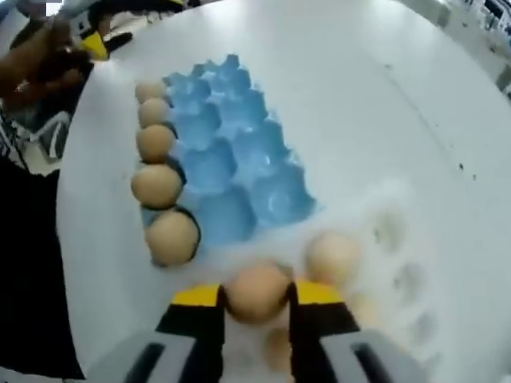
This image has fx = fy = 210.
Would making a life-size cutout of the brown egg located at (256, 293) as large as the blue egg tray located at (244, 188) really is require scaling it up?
yes

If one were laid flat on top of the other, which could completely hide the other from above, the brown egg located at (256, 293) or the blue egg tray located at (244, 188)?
the blue egg tray

